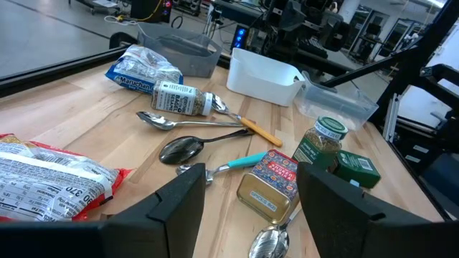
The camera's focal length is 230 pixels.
Q1. Would the gripper have to move left or right to meet the packet at (142,67)?
a. left
b. right
A1. a

Q2. Along the gripper frame's vertical axis, how far is the packet at (142,67) from where the gripper points?
A2. 1.9 centimetres up

Q3. whats the distance gripper tips -> the jar at (179,99)
a. 33.1 centimetres
b. 63.3 centimetres
A3. a

Q4. What's the distance between the gripper's fingertips and the barcode label at (363,162)?
a. 5.2 centimetres
b. 39.4 centimetres
c. 20.1 centimetres
d. 10.2 centimetres
A4. b

Q5. How much more must the gripper move forward for its fingers to be level with the packet at (142,67)?
a. 35.7 centimetres
b. 20.5 centimetres
A5. a

